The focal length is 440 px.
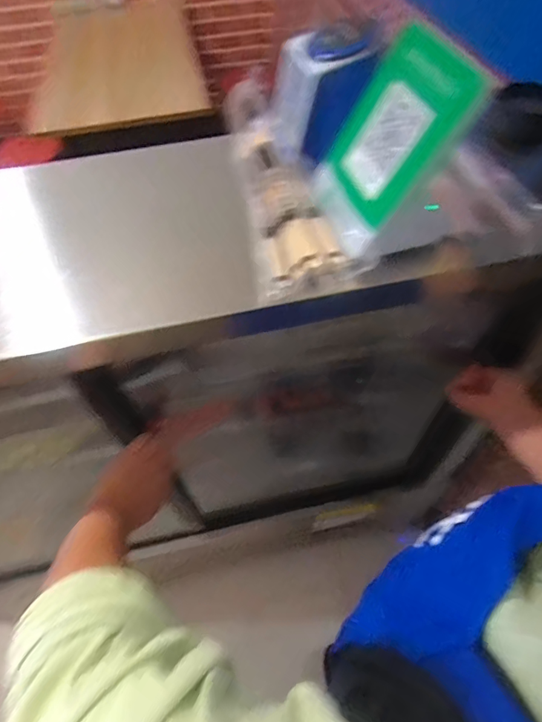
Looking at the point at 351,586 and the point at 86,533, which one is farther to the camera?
the point at 351,586

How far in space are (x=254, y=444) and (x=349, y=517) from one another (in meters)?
0.294

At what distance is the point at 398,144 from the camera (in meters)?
0.343

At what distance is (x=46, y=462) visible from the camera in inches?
31.61

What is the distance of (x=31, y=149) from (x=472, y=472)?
94.51 inches

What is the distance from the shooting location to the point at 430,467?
97.0 cm

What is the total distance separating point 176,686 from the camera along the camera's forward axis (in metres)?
0.232

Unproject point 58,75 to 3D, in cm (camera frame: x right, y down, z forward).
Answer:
(-87.4, -117.5, 180.1)

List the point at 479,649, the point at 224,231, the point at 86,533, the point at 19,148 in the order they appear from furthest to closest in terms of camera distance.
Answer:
the point at 19,148 > the point at 224,231 > the point at 86,533 > the point at 479,649

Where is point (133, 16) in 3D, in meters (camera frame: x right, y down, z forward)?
(-0.501, -1.255, 1.592)

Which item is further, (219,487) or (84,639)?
(219,487)

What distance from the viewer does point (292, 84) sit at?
0.416m

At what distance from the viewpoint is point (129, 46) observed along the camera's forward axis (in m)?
1.668

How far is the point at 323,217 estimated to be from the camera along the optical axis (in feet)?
1.356

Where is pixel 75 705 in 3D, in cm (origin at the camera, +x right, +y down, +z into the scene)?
(-9.5, 16.9, 21.4)

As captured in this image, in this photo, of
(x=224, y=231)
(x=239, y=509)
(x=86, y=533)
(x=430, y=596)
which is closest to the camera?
(x=430, y=596)

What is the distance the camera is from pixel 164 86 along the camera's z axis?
5.755 ft

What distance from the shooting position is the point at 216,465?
41.33 inches

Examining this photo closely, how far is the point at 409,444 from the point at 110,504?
0.676 meters

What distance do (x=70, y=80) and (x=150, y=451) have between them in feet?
6.270

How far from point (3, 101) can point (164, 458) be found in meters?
2.222

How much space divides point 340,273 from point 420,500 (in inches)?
31.80
